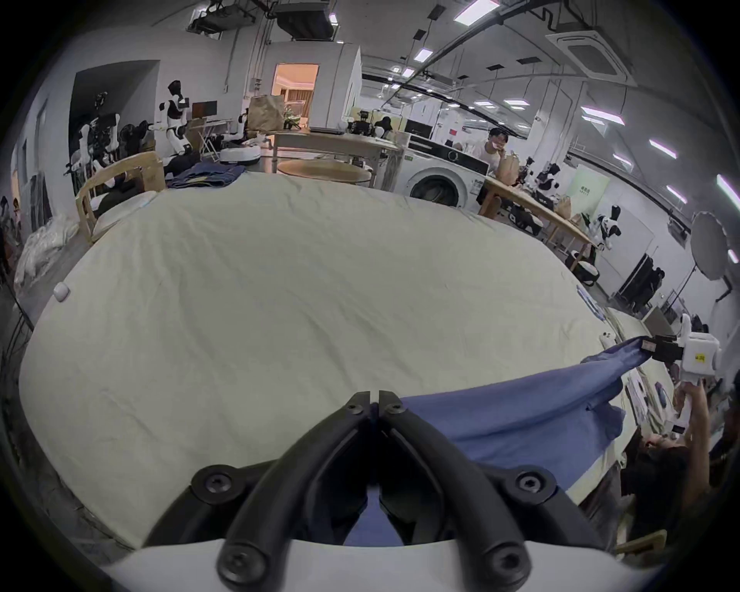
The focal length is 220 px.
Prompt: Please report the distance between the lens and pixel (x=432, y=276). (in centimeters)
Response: 45.8

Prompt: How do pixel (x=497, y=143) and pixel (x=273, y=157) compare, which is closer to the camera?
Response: pixel (x=273, y=157)

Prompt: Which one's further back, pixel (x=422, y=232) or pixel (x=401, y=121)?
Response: pixel (x=401, y=121)

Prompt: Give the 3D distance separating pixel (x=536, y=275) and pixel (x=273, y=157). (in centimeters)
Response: 176.6

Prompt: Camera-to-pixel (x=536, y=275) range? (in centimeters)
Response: 64.5

